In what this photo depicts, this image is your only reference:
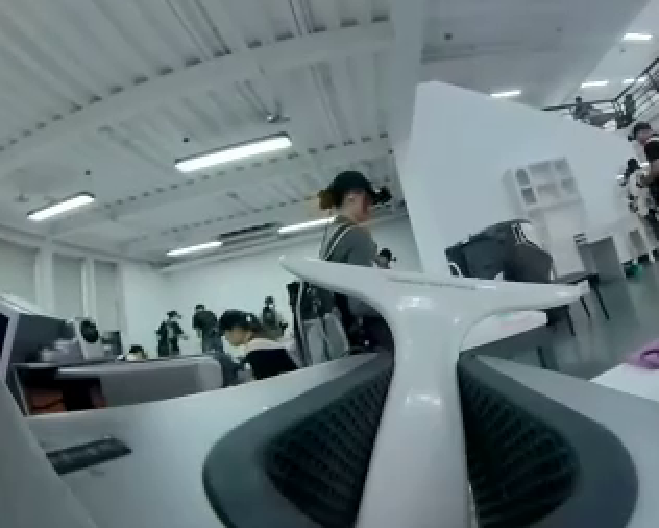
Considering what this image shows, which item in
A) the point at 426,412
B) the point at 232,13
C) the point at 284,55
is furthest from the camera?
the point at 284,55

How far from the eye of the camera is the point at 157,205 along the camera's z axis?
4.27 metres

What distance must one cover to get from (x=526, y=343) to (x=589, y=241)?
3.15 m

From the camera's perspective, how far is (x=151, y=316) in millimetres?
5872

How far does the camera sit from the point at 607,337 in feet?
5.30

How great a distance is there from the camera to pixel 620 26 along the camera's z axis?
3.59 meters

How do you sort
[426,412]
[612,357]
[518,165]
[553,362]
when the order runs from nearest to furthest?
[426,412] → [553,362] → [612,357] → [518,165]

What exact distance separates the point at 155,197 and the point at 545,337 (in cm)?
468.7

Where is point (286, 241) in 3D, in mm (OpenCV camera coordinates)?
(-726, -377, 5508)

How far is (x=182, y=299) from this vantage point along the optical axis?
572.4 centimetres

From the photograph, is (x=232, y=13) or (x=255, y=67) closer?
(x=232, y=13)

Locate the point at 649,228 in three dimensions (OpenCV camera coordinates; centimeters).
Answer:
(427.7, -26.3, 284.8)

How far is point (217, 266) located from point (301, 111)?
11.682 feet

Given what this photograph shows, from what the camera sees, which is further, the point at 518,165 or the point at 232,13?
the point at 518,165

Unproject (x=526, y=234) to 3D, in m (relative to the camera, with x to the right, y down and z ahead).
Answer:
(1.737, -0.207, 2.433)

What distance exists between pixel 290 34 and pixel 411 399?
7.997ft

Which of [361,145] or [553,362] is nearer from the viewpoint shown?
[553,362]

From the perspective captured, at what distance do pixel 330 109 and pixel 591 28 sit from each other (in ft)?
22.32

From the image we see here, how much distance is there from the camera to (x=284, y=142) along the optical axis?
2.79 meters

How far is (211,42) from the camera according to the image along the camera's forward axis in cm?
188.6

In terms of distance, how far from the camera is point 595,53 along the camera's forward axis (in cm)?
442.2

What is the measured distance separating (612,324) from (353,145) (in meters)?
3.32

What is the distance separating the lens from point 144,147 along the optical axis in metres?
3.05
